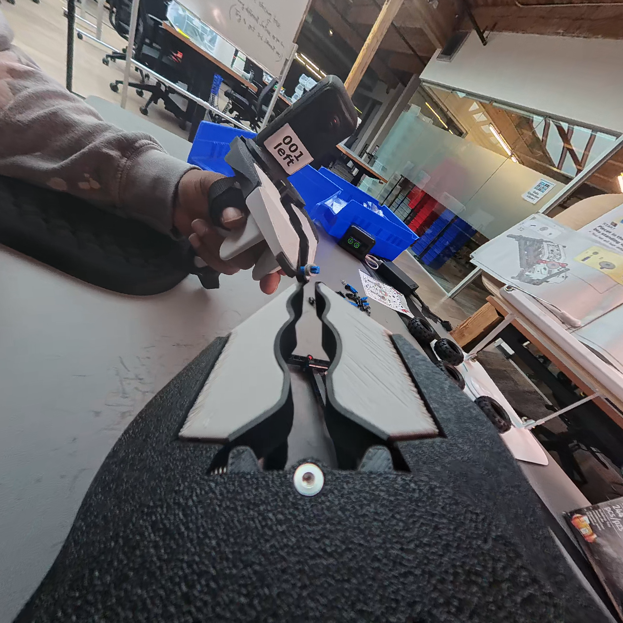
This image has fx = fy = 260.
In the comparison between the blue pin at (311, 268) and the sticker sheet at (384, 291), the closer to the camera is the blue pin.
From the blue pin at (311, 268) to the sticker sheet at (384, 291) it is 46.7 centimetres.
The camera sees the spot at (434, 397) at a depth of 7.3 centimetres.
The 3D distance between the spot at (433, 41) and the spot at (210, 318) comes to 670.8 centimetres.
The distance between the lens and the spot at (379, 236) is 72.1 centimetres.
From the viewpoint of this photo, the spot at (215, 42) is 210.9 centimetres away.
